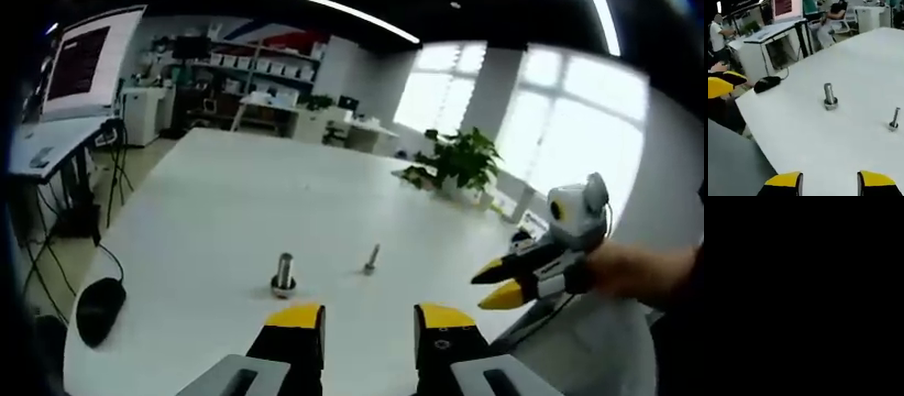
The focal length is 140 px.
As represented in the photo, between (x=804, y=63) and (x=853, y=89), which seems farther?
(x=804, y=63)

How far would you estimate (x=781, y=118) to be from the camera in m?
0.385

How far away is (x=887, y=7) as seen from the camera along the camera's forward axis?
3008mm

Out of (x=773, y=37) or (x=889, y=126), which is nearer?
(x=889, y=126)

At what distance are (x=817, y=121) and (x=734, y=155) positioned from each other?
0.681 feet

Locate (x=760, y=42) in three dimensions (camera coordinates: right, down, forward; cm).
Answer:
(-20.1, -24.2, 57.7)

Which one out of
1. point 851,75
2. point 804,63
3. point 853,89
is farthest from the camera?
point 804,63

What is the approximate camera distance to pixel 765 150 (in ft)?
1.029

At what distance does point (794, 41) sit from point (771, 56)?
1.430ft

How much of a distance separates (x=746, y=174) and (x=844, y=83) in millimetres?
368

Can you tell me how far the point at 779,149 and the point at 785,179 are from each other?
0.759 feet

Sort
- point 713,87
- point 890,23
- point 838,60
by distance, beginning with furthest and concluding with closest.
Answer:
1. point 890,23
2. point 838,60
3. point 713,87

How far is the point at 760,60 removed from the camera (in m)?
1.968

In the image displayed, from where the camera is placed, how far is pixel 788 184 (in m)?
0.080

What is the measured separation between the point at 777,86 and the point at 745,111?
0.154 metres

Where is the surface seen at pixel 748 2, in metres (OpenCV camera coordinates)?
(-2.268, -3.609, 4.257)

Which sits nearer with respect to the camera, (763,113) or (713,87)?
(713,87)

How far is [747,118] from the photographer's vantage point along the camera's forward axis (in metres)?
0.430

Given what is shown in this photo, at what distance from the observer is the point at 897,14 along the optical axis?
118.98 inches

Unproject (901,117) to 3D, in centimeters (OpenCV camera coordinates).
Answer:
(22.0, 4.2, 27.9)

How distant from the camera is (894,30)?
85.9cm

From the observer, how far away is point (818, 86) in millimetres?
461

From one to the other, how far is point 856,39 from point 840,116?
64.8 centimetres
